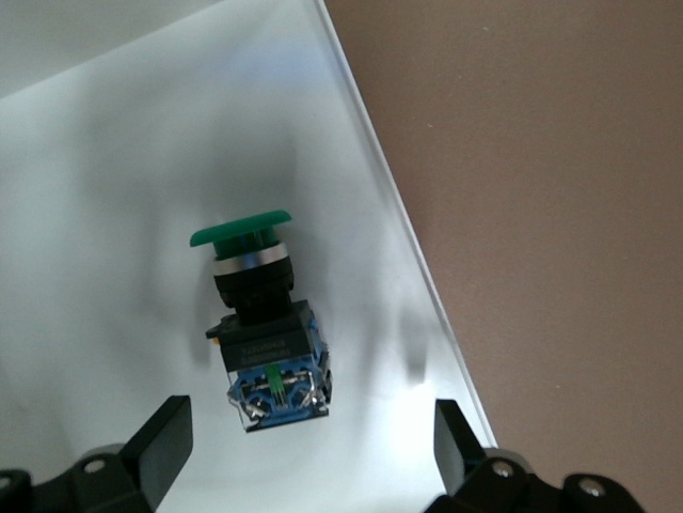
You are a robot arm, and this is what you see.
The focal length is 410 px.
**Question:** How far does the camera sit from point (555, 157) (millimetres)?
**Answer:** 240 mm

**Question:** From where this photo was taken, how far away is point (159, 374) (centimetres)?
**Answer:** 19 cm

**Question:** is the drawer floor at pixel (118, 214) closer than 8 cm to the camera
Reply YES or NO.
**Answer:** NO

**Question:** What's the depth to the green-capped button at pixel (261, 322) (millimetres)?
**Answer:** 153 mm

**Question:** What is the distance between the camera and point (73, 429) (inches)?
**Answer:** 8 in

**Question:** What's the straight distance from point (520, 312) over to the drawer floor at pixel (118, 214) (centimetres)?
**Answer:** 22 cm

